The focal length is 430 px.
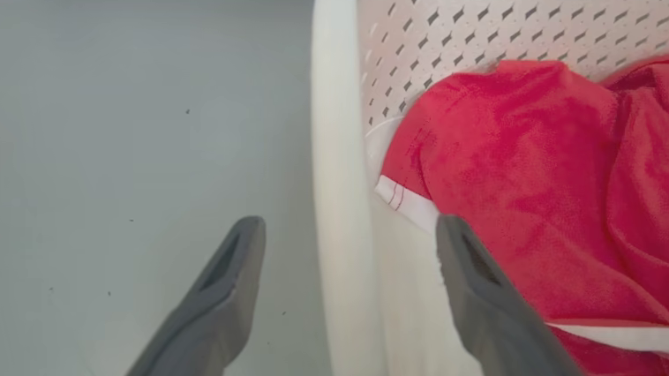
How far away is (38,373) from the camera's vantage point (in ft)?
0.71

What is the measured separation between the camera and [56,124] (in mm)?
256

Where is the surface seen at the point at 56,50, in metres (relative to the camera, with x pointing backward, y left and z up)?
(-0.269, 0.168, 0.083)

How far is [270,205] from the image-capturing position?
0.26m

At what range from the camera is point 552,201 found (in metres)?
0.22

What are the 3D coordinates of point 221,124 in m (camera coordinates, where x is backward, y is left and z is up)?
(-0.268, 0.069, 0.038)

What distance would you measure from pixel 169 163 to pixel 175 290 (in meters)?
0.07

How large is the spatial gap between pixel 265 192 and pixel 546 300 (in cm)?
16.2

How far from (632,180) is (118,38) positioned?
0.31m

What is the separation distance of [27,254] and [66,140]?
0.07 metres

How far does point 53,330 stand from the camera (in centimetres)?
22.4

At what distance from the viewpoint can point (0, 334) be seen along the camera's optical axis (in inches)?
8.72

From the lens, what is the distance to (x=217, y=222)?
249 mm

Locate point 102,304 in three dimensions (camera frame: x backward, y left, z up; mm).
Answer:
(-230, 121, -61)

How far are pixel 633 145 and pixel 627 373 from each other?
11.4 cm

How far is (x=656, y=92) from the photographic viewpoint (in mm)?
221

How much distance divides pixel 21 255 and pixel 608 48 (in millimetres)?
332

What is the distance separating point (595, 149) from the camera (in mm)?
227
